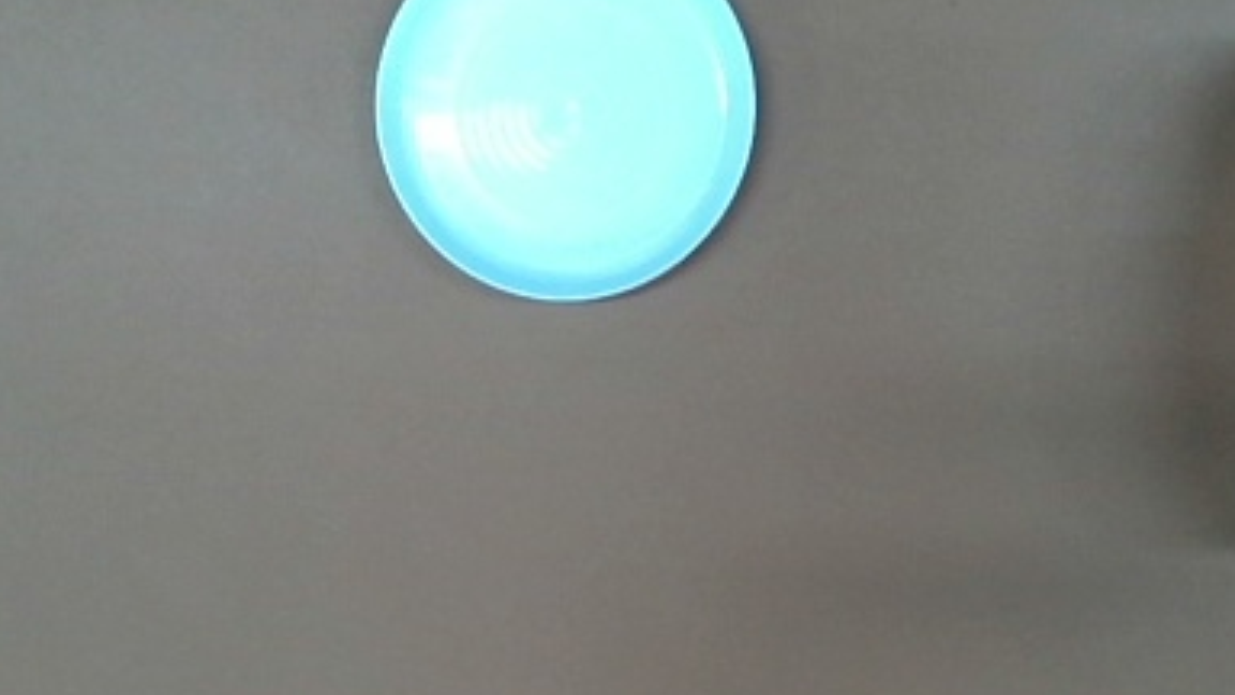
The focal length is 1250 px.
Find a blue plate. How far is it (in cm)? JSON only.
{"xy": [564, 101], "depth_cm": 61.5}
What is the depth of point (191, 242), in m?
0.641
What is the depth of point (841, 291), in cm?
63.3
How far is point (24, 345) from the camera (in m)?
0.654
